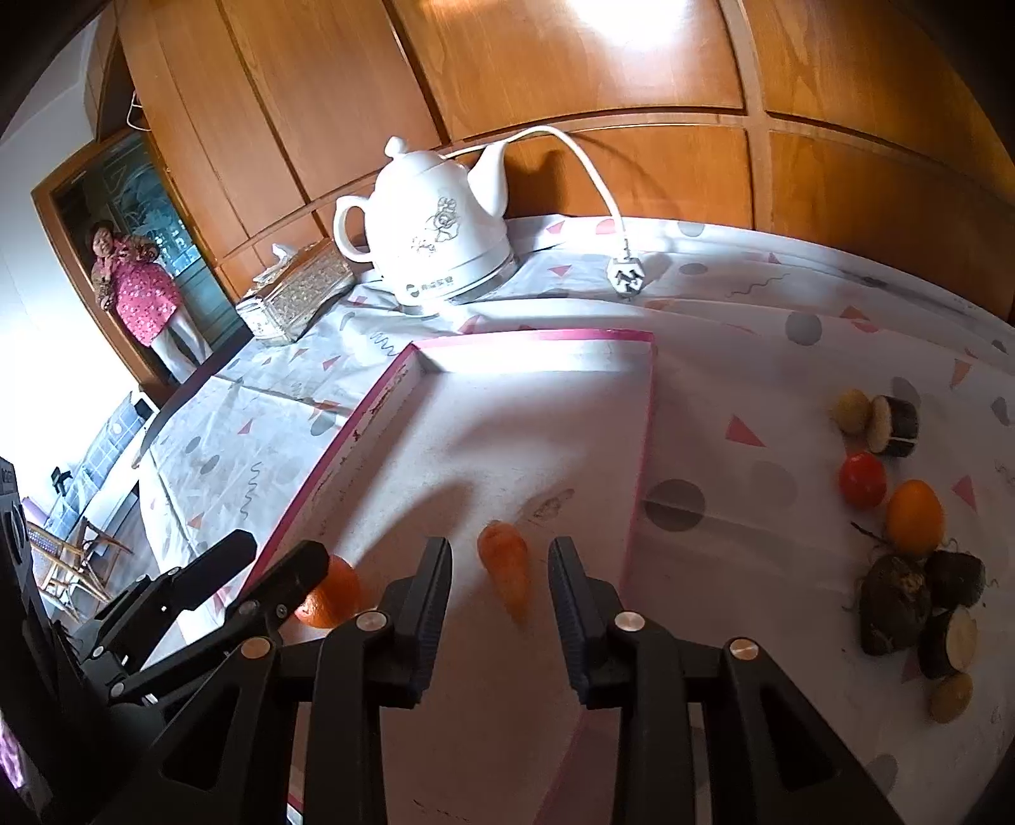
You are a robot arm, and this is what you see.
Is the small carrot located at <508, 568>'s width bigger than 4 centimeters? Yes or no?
No
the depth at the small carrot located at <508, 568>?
Roughly 16.4 centimeters
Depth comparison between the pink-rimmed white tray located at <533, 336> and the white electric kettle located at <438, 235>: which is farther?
The white electric kettle
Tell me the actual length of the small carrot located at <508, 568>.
Roughly 4.3 centimeters
